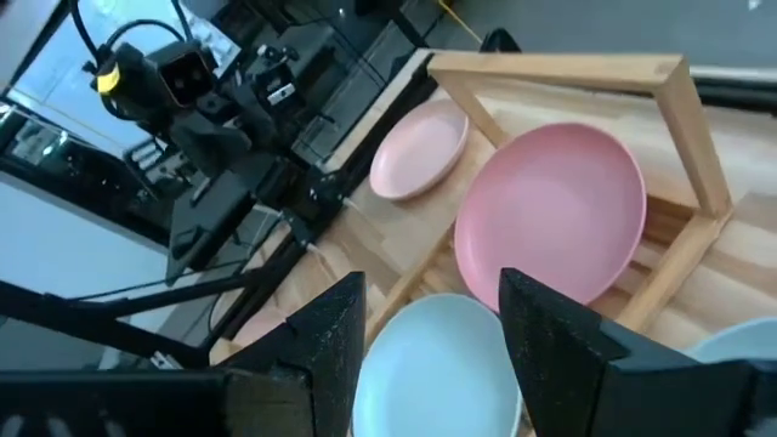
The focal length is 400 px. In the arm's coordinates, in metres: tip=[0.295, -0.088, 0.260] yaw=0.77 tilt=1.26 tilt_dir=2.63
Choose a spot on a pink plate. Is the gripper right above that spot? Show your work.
Pink plate: pixel (551, 219)
Going straight down, the gripper lands: below the picture
Offset right in the picture ≈ -0.013 m
Offset up in the picture ≈ 0.206 m
Picture right, in the arm's axes = (cos(yaw), sin(yaw)) = (cos(0.77), sin(0.77)) = (0.718, 0.696)
Picture up, in the arm's axes = (-sin(yaw), cos(yaw)) = (-0.696, 0.718)
Move = offset right × picture right + offset up × picture up = -0.013 × (0.718, 0.696) + 0.206 × (-0.696, 0.718) = (-0.153, 0.139) m
New position = tip + move = (0.295, -0.088) + (-0.153, 0.139) = (0.142, 0.051) m
Length of the move = √((-0.153)² + 0.139²) = 0.207 m
Lined up (within 0.02 m)? 0.207 ≥ 0.02, so no
